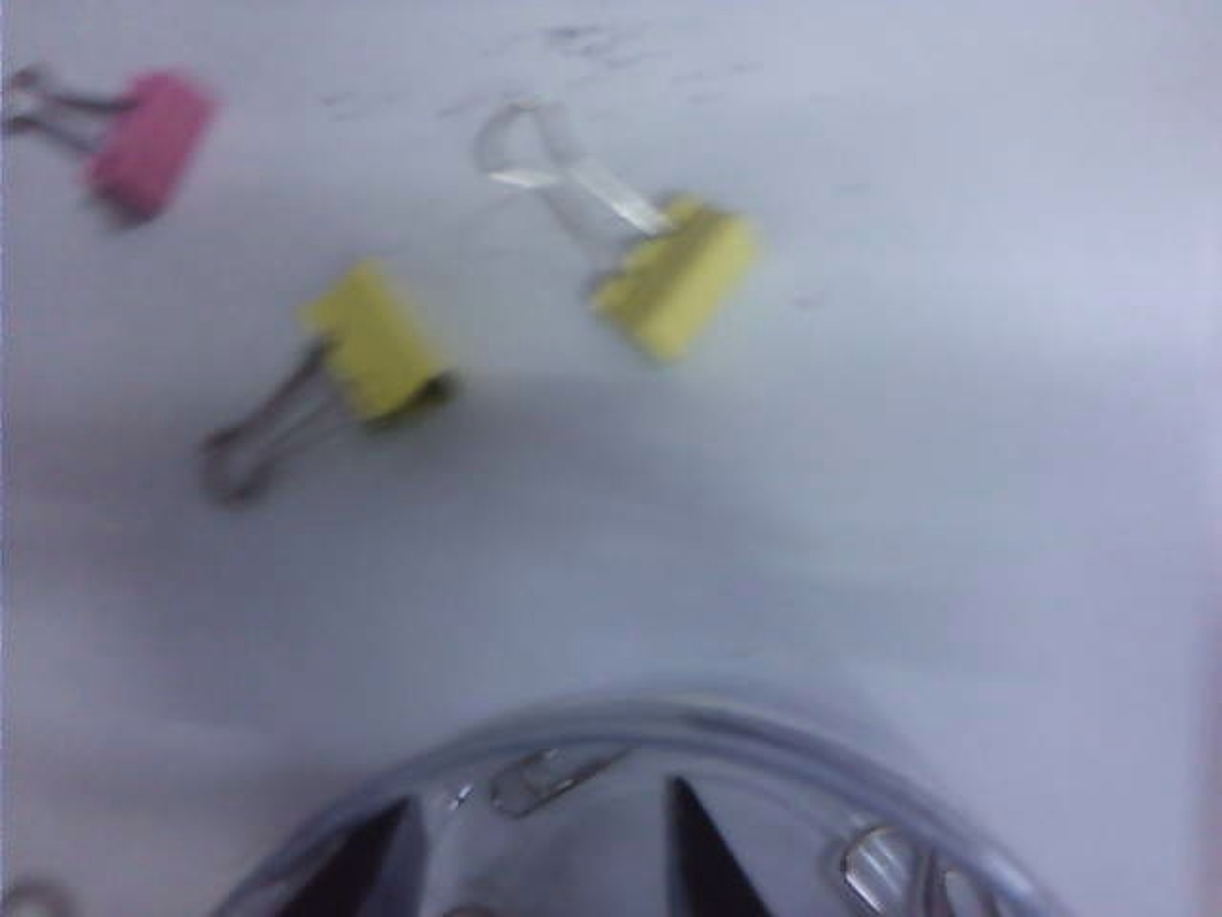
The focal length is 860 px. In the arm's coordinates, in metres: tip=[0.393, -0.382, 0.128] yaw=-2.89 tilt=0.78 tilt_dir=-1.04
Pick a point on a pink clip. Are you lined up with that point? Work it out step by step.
Pink clip: pixel (149, 142)
Where the gripper would land if lowered vertically: (636, 767)
Gap right in the image ≈ -0.092 m
Gap up in the image ≈ 0.110 m
Image right, in the arm's axes = (cos(yaw), sin(yaw)) = (cos(-2.89), sin(-2.89)) = (-0.969, -0.249)
Image up, in the arm's axes = (-sin(yaw), cos(yaw)) = (0.249, -0.969)
Move = gap right * image right + gap up * image up = -0.092 * (-0.969, -0.249) + 0.110 * (0.249, -0.969) = (0.117, -0.084) m
New position = tip + move = (0.393, -0.382) + (0.117, -0.084) = (0.510, -0.466) m
Length of the move = sqrt(0.117^2 + (-0.084)^2) = 0.144 m
Lined up (within 0.02 m)? 0.144 >= 0.02, so no
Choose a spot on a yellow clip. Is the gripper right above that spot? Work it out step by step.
Yellow clip: pixel (676, 277)
Where the gripper would land if lowered vertically: (636, 767)
Gap right in the image ≈ 0.008 m
Gap up in the image ≈ 0.076 m
Image right, in the arm's axes = (cos(yaw), sin(yaw)) = (cos(-2.89), sin(-2.89)) = (-0.969, -0.249)
Image up, in the arm's axes = (-sin(yaw), cos(yaw)) = (0.249, -0.969)
Move = gap right * image right + gap up * image up = 0.008 * (-0.969, -0.249) + 0.076 * (0.249, -0.969) = (0.011, -0.076) m
New position = tip + move = (0.393, -0.382) + (0.011, -0.076) = (0.404, -0.458) m
Length of the move = sqrt(0.011^2 + (-0.076)^2) = 0.077 m
Lined up (within 0.02 m)? 0.077 >= 0.02, so no
